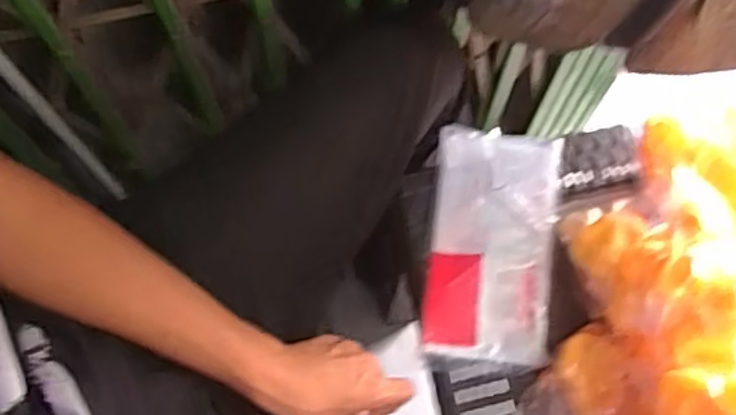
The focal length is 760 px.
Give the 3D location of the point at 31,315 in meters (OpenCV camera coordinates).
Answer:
(-0.201, 0.064, 0.456)

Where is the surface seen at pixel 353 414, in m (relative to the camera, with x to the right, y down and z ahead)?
(-0.011, 0.160, 0.591)

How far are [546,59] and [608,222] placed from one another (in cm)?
33.6

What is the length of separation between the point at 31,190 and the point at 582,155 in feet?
1.60

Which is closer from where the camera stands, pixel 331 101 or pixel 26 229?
pixel 26 229

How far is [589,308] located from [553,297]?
0.03 metres

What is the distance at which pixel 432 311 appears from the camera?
2.158ft

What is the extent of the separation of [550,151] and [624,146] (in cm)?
7.8

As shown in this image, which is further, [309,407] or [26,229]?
[309,407]

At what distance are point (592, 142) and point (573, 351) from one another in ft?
0.68

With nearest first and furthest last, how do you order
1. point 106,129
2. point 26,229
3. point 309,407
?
point 26,229, point 309,407, point 106,129

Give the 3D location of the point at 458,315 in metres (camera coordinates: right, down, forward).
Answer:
(0.077, 0.092, 0.650)

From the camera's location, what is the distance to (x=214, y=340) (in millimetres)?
510

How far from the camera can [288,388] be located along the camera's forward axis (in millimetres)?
548

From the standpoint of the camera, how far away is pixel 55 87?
2.575 feet

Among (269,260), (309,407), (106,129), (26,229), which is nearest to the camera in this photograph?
(26,229)

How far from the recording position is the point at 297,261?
63.0 centimetres

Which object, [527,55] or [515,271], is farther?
[527,55]

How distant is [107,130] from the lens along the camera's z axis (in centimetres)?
88.0

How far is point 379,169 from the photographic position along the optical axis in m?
0.63

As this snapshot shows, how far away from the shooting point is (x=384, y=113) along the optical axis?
62.6 cm

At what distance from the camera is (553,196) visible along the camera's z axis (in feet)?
2.23

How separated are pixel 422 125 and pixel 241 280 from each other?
19.8 centimetres
